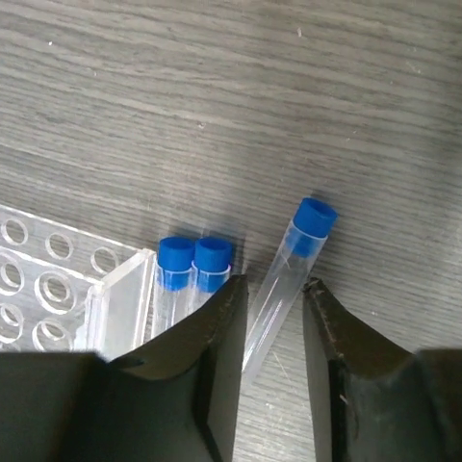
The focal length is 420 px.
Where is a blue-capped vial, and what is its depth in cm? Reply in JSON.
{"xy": [176, 247], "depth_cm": 14.4}
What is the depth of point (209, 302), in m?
0.115
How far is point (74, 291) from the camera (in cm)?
16.7
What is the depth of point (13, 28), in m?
0.139
